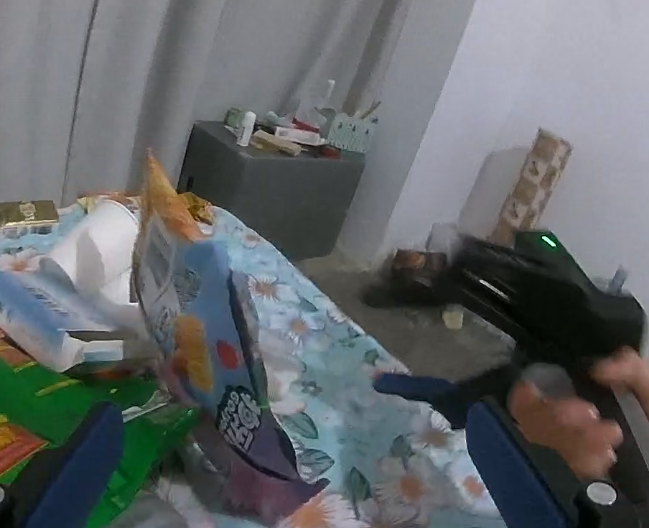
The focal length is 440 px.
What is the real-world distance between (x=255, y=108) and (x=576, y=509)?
158.4 cm

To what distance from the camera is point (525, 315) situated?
237mm

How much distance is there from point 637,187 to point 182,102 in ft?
5.715

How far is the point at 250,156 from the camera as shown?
1.208m

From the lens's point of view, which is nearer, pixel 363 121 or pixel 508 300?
pixel 508 300

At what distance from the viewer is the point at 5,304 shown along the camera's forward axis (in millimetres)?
248

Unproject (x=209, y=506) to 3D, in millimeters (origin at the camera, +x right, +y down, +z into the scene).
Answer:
(-68, 147, 232)

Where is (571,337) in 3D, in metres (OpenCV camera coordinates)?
(0.140, 0.040, 0.219)

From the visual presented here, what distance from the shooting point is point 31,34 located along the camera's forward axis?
2.455 feet

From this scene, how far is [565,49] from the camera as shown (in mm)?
1593

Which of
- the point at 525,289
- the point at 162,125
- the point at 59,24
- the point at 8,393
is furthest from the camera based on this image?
the point at 162,125

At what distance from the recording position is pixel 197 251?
200 millimetres

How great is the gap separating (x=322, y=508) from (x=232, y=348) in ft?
0.493

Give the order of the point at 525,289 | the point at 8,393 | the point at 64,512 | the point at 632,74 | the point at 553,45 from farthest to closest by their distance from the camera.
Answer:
the point at 553,45 → the point at 632,74 → the point at 525,289 → the point at 8,393 → the point at 64,512

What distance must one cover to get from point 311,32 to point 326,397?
1.443 metres

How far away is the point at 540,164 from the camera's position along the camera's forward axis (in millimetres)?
1592

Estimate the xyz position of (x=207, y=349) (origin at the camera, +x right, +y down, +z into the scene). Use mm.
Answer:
(-53, 39, 195)

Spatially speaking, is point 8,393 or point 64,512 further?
point 8,393

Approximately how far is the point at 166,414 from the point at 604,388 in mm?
232

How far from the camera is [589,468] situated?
178 millimetres

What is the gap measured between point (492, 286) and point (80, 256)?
1.023 feet

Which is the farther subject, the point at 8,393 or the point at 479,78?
the point at 479,78

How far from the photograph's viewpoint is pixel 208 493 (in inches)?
9.43
